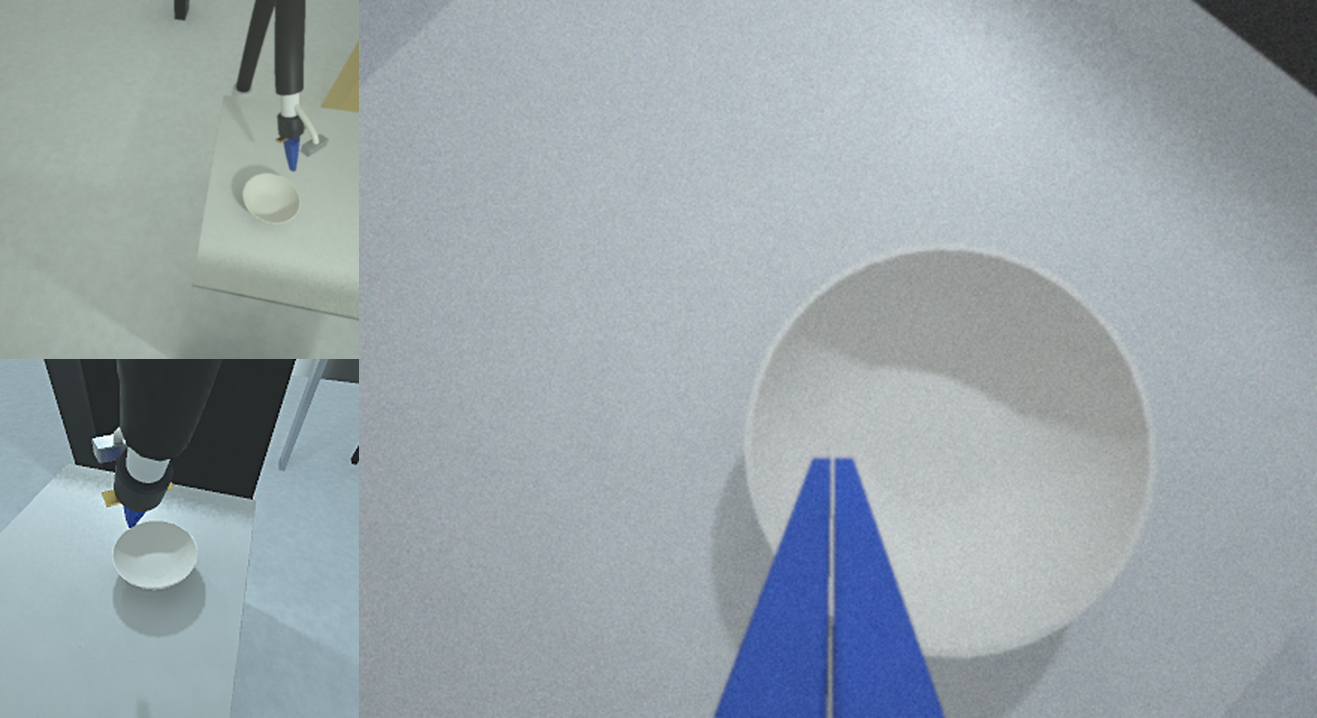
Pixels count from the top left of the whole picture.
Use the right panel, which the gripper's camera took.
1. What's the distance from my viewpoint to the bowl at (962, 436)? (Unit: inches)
The camera is 10.9 inches from the bowl at (962, 436).
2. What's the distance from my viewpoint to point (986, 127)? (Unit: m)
Around 0.301 metres.
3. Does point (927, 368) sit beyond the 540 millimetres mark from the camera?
no
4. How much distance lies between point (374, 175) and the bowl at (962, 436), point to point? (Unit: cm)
The distance is about 37.6 centimetres.
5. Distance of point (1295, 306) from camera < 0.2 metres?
no
